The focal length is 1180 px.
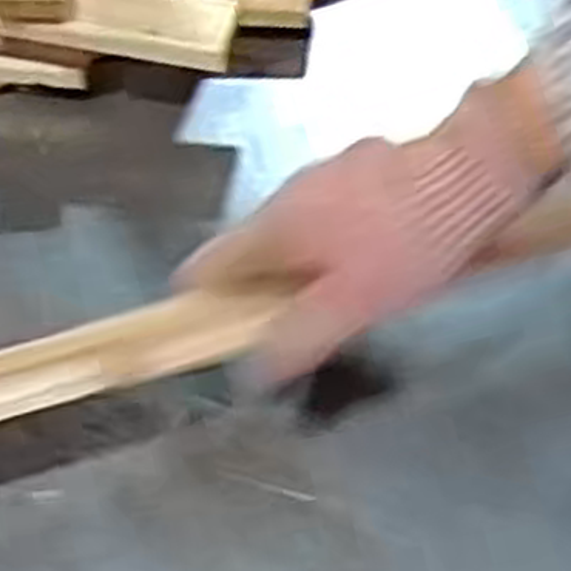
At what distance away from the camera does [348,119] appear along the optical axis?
2.212 ft

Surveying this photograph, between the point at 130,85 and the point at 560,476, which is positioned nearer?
the point at 560,476

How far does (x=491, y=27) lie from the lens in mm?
703

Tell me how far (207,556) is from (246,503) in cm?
3.1

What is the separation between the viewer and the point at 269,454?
1.870ft

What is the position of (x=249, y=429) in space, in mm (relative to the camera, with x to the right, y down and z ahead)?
(-18, 71, 578)

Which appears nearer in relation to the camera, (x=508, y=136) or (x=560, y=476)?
(x=508, y=136)

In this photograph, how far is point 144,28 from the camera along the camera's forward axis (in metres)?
0.627

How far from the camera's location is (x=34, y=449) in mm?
578

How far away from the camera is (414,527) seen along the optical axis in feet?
1.805

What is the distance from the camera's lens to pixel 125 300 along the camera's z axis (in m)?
0.628

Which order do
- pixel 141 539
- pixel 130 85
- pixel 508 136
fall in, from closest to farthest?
1. pixel 508 136
2. pixel 141 539
3. pixel 130 85

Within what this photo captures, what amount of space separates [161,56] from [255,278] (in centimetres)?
16.5

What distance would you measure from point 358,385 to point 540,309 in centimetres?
10.2

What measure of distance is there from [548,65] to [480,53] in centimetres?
25.8

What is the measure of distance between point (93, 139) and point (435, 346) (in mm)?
234

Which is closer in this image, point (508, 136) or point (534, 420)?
point (508, 136)

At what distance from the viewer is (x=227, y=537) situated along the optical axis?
55.0 cm

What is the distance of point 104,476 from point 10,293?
0.407 feet

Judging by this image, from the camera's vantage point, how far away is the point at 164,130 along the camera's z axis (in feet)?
2.231

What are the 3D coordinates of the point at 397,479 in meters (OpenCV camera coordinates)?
(0.053, 0.093, 0.562)

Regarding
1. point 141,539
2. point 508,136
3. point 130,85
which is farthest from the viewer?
point 130,85

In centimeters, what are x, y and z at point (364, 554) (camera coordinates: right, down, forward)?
(3.7, 12.5, 54.5)
